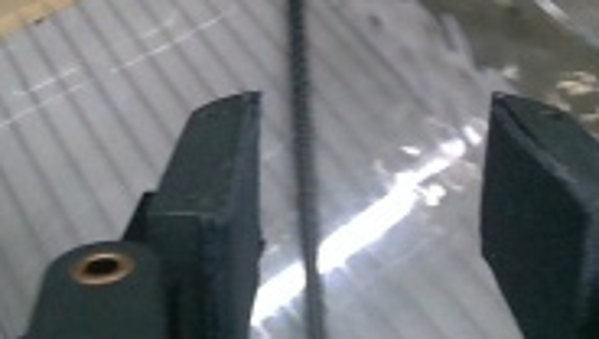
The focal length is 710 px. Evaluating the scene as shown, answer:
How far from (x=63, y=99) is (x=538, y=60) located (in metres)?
0.156

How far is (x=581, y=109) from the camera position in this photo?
0.592 ft

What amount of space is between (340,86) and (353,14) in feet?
0.094

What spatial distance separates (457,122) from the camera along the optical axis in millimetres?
232

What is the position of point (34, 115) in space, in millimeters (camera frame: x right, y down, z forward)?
(-90, -19, 240)

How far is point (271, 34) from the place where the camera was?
257 millimetres

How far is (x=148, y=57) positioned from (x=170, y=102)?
0.022 m

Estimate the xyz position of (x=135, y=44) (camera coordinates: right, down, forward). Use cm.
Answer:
(-6.0, -4.6, 25.5)

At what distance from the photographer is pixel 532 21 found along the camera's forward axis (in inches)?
7.07

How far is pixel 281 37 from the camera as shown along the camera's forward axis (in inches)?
10.12

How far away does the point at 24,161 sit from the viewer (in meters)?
0.232

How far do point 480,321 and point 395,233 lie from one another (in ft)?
0.117

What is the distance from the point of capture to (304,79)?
24.7cm

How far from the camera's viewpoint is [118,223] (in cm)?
22.3

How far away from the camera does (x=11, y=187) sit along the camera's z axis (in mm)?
228

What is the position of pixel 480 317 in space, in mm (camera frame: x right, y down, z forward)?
(53, 43, 211)

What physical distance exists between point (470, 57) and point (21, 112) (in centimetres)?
15.0

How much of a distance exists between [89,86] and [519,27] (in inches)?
5.73
